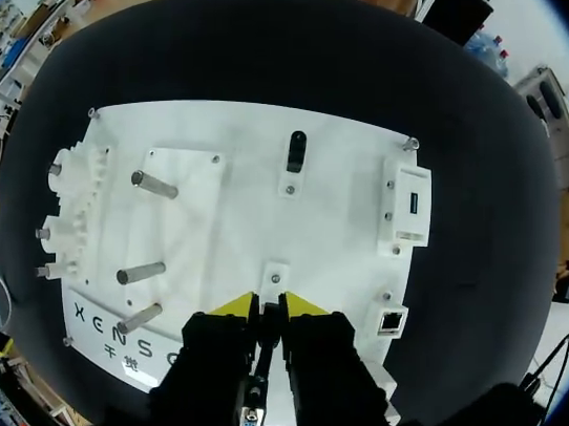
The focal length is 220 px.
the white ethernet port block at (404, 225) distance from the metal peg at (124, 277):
16 cm
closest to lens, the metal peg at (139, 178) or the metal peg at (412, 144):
the metal peg at (139, 178)
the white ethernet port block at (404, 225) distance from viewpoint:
12 cm
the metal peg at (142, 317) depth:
10 cm
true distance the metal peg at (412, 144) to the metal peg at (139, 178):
17 cm
